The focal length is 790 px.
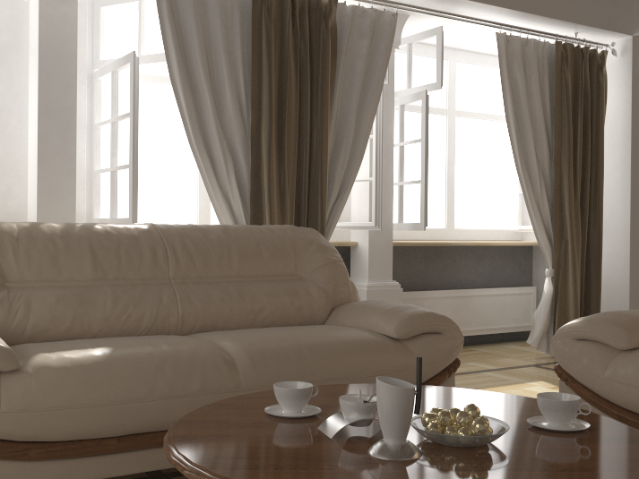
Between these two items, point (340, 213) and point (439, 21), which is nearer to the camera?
point (340, 213)

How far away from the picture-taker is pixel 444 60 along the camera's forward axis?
618cm

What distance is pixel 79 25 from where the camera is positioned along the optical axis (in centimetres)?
449

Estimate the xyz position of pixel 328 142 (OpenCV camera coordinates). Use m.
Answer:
(0.05, -0.54, 4.44)

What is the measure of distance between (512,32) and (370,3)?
4.82ft

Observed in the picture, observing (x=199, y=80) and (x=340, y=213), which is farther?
(x=340, y=213)

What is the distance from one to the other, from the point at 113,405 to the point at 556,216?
3892 mm

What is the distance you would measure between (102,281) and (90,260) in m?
0.10

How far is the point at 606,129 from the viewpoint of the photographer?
19.6 feet

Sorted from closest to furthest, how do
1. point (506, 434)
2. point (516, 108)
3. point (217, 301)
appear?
1. point (506, 434)
2. point (217, 301)
3. point (516, 108)

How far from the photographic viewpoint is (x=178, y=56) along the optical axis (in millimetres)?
4034

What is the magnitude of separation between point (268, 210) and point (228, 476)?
271 centimetres

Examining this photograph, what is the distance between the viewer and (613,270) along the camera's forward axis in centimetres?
593

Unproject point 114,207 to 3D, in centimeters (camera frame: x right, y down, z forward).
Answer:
(-114, -18, 437)

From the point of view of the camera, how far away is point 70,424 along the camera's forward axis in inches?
94.0

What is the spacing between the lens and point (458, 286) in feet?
20.1

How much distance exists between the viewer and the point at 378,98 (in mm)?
4783

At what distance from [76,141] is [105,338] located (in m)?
1.99

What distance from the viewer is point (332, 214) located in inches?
181

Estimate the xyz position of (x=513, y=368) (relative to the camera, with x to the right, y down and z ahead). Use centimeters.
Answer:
(124, 83, 515)

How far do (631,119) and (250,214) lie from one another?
314 cm

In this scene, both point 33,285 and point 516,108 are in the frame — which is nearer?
point 33,285

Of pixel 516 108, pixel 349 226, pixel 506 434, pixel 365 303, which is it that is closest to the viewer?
pixel 506 434
